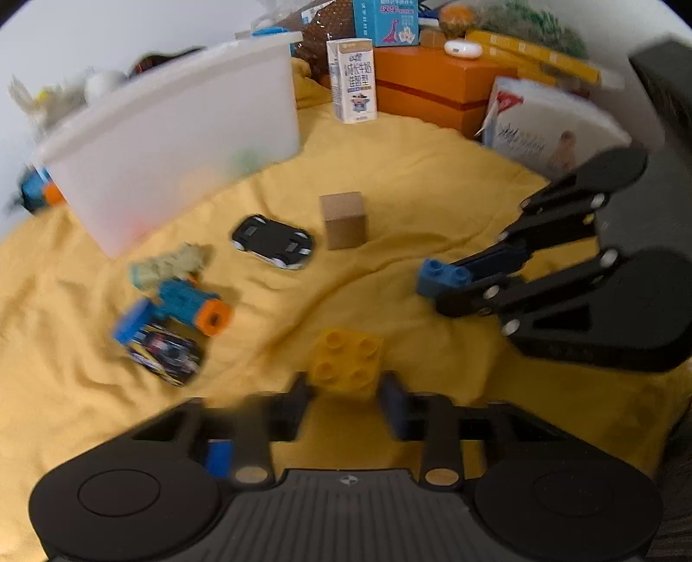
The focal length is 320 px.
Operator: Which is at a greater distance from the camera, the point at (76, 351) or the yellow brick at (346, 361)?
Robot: the point at (76, 351)
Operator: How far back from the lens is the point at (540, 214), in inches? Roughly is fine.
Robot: roughly 6 inches
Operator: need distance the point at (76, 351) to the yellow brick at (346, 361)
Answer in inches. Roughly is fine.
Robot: roughly 8 inches
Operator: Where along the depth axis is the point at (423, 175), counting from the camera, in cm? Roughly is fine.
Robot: roughly 26 centimetres
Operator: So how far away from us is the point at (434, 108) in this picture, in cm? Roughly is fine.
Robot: roughly 33 centimetres
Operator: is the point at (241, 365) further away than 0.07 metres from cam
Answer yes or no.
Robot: yes
